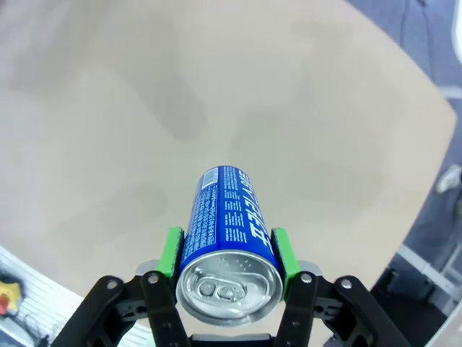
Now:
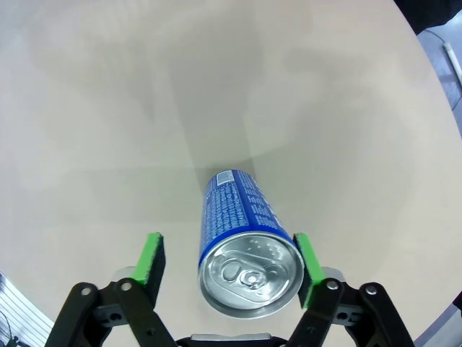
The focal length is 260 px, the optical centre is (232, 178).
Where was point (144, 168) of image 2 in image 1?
[60, 117]
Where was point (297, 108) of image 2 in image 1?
[140, 33]
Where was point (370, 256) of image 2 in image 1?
[270, 124]
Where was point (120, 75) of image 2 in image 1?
[34, 69]
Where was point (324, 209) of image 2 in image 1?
[193, 93]
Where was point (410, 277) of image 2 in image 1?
[344, 141]
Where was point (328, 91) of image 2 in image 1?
[159, 12]
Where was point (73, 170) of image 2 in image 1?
[25, 139]
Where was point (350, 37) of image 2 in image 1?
out of view
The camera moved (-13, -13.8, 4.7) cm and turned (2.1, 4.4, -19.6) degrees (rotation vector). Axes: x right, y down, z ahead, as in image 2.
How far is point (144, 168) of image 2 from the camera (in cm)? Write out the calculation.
In image 1: (60, 117)
Lens distortion: too large to triangulate
Depth ≈ 22.7 cm
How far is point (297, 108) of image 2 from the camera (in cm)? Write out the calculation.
In image 1: (140, 33)
Lens distortion: too large to triangulate
Depth ≈ 23.0 cm
